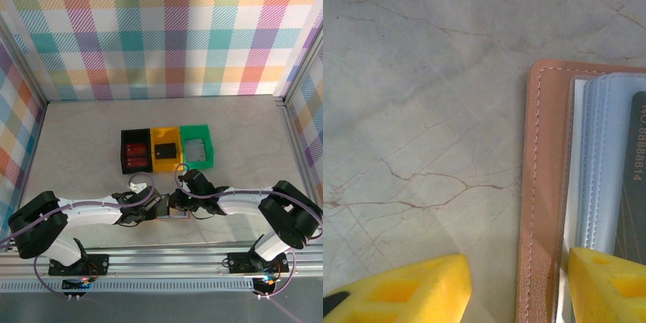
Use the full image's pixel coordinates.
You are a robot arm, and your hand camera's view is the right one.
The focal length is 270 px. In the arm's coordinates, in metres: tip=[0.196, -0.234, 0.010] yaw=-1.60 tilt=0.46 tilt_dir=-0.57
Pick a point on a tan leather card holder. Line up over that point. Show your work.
Tan leather card holder: at (542, 169)
Spot straight below the gripper: (514, 262)
Error right in the picture: about 0.009 m
Error up in the picture: about 0.033 m
Picture right, in the arm's axes = (cos(yaw), sin(yaw)) = (cos(-1.60), sin(-1.60)) = (-0.029, -1.000)
Picture up, in the arm's axes = (-sin(yaw), cos(yaw)) = (1.000, -0.029)
Move = error right * picture right + error up * picture up = 0.009 * (-0.029, -1.000) + 0.033 * (1.000, -0.029) = (0.033, -0.010) m
Goal = tip + move = (0.196, -0.234) + (0.033, -0.010) = (0.229, -0.244) m
Length of the move = sqrt(0.033^2 + (-0.010)^2) = 0.034 m
Lined up before moving (within 0.02 m)? 0.034 >= 0.02, so no
